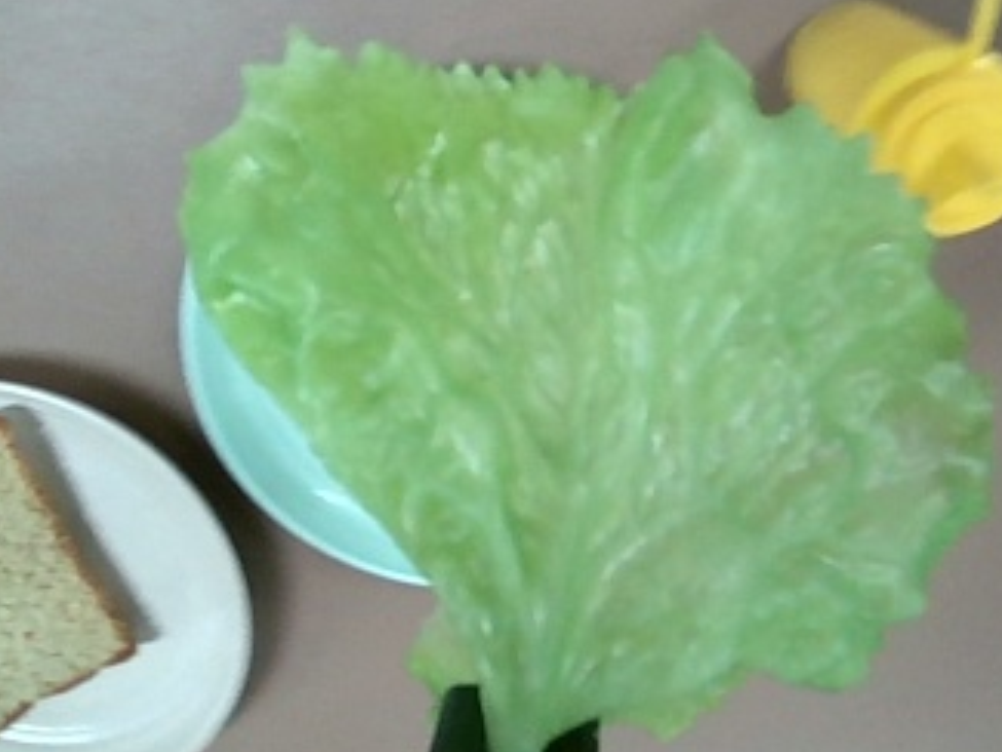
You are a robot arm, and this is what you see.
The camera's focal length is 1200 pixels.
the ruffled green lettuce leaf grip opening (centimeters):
8.3
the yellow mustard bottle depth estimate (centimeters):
28.1
